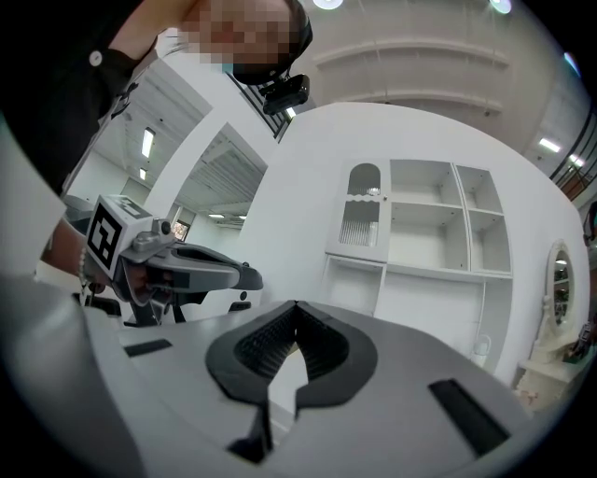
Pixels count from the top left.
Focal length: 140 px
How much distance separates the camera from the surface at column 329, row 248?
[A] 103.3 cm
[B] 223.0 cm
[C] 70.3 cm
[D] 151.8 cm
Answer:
C
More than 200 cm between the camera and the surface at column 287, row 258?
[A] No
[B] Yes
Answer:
A
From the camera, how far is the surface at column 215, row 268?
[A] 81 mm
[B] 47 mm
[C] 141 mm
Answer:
C
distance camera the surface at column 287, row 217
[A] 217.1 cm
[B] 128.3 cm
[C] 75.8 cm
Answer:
B
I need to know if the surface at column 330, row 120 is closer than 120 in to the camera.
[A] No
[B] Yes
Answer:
B
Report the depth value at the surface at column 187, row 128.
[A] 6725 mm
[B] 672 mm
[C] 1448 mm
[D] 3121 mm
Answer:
C
